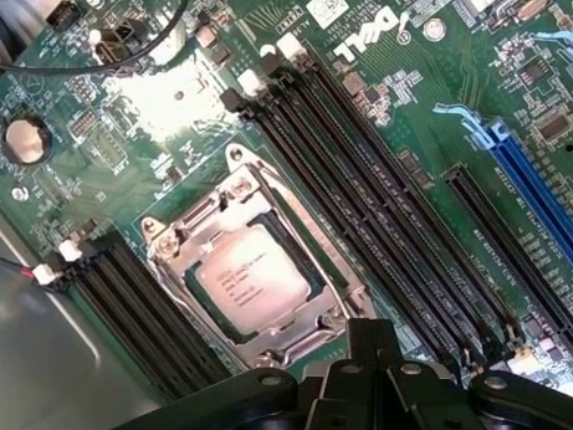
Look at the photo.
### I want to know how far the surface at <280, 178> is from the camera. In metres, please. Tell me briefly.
Roughly 0.206 metres.

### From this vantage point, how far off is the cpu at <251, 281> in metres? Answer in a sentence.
It's about 0.215 metres away.

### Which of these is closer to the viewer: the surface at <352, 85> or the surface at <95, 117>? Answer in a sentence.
The surface at <352, 85> is in front.

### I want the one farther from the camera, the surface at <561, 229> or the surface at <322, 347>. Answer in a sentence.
The surface at <322, 347> is the farther one.

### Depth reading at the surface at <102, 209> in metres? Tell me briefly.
Close to 0.238 metres.

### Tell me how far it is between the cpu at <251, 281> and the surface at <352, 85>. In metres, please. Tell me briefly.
Approximately 0.093 metres.

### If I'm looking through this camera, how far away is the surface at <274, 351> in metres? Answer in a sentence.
I'd say 0.224 metres.

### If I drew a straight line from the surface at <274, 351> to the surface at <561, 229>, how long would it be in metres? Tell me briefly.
roughly 0.131 metres

